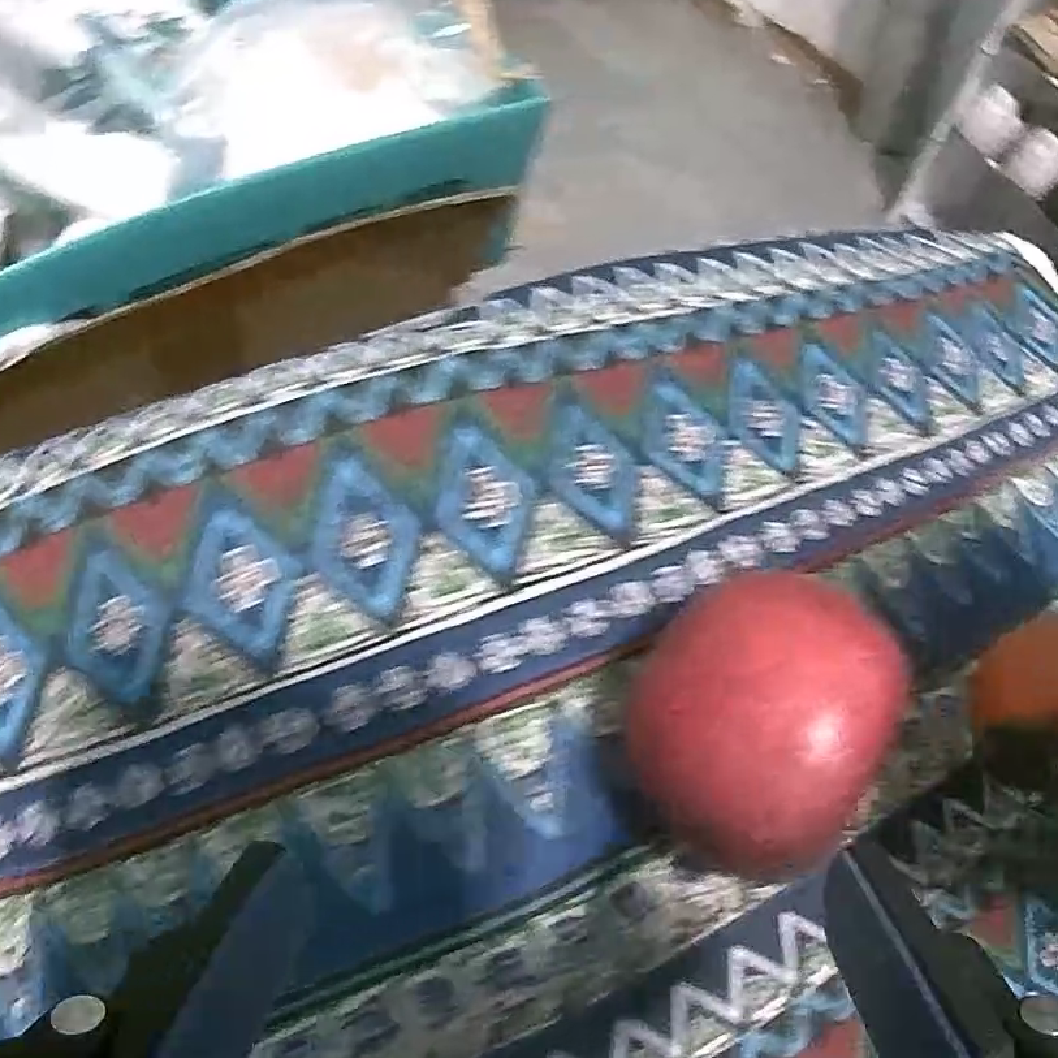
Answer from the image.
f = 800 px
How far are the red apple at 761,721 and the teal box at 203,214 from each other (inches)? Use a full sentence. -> Going straight from the red apple at 761,721 to the teal box at 203,214 covers 12.3 inches.
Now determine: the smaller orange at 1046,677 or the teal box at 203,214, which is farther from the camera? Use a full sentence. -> Comparing how far the smaller orange at 1046,677 and the teal box at 203,214 are from the camera, the farther is the teal box.
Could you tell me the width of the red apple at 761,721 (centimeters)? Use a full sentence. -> The breadth of the red apple at 761,721 is about 6.9 centimeters.
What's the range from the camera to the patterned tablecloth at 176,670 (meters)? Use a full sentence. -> Relative to the camera, the patterned tablecloth at 176,670 sits at a depth of 0.189 meters.
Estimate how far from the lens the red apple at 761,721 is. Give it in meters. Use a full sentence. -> In camera coordinates, the red apple at 761,721 has a depth of 0.161 meters.
